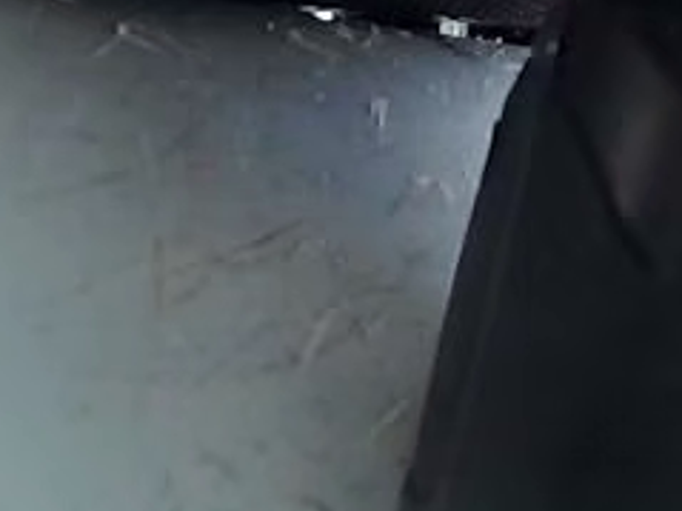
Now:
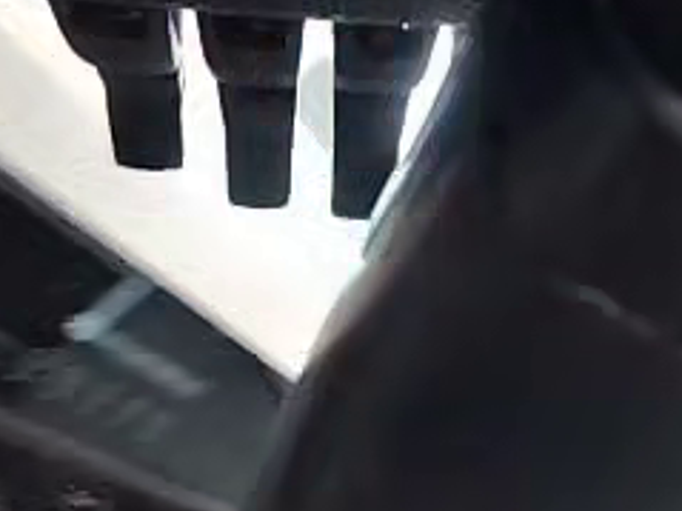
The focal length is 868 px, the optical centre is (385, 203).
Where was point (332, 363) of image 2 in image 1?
on the gripper
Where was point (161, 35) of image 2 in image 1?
moved
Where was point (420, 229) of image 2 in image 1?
on the gripper
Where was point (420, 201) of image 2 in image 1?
on the gripper
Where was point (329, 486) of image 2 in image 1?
on the gripper
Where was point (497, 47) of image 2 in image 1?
on the gripper
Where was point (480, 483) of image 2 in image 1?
on the gripper
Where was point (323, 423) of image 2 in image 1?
on the gripper
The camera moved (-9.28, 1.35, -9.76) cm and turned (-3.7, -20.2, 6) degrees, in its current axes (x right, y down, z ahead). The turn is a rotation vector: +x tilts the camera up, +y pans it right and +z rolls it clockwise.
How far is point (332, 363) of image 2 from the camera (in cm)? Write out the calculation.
In image 1: it moves with the camera, so can't triangulate
Depth by eye ≈ 7.2 cm
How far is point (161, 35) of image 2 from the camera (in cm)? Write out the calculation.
In image 1: it moved, so can't triangulate
Depth by eye ≈ 12.1 cm
